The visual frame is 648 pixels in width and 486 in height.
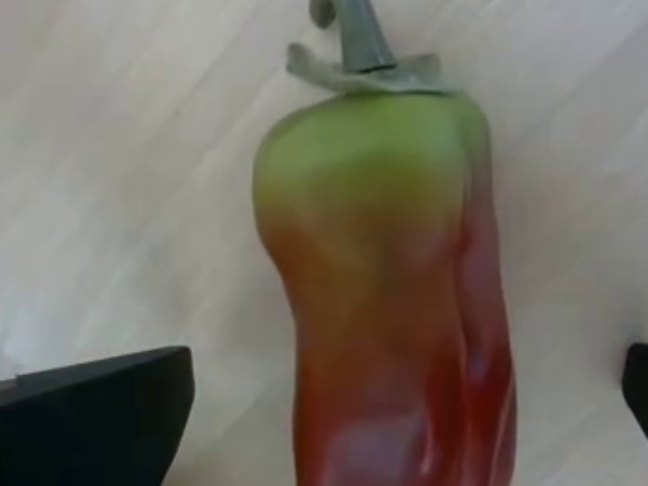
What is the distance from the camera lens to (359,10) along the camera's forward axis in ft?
0.291

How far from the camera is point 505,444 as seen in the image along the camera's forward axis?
0.093 m

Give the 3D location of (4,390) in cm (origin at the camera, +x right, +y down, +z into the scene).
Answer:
(-3.7, 1.7, 7.0)

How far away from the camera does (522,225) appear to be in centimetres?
9.7

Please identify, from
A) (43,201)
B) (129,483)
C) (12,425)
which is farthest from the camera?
(43,201)

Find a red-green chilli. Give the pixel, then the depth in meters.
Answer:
(387, 342), 0.083 meters

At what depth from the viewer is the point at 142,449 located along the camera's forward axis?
0.286 feet

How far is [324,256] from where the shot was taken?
85mm

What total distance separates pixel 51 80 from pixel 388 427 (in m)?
0.079

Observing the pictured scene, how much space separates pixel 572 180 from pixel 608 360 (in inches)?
1.29

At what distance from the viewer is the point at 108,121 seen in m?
0.103

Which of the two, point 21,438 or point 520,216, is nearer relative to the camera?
point 21,438

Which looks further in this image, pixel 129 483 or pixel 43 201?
pixel 43 201

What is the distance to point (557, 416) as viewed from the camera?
10.6cm

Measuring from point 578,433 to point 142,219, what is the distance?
0.087 m

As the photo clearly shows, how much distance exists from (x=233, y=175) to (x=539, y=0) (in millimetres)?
55

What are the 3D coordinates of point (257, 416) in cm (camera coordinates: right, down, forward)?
(-1.3, 3.4, 11.6)

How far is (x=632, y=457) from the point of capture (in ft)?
0.346
